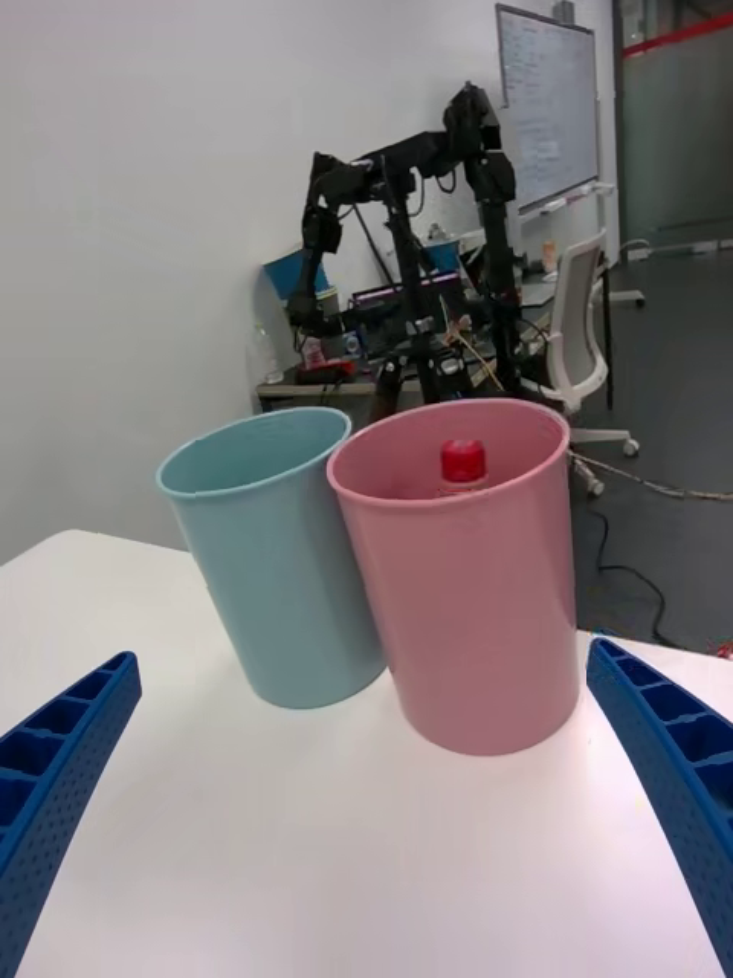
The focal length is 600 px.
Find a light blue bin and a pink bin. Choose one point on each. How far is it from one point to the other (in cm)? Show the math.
Light blue bin: at (263, 521), depth ≈ 43.2 cm
Pink bin: at (477, 622), depth ≈ 38.2 cm
Difference in the image plane ≈ 15.7 cm
Depth difference = 43.2 - 38.2 = 5.0 cm
Total distance = √(difference in the image plane² + depth difference²) = √(15.7² + 5.0²) = 16.5 cm
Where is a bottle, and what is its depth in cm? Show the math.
Pixel: (458, 466)
Edge pixels: (442, 468), (484, 468)
Apparent size = 484 - 442 = 42 px
Actual size ≈ 2.9 cm
Distance from the camera = focal length · actual size / apparent size = 600 · 2.9 / 42 = 41.4 cm
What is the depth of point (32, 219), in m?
1.428
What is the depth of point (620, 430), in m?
2.534
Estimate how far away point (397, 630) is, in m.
0.415
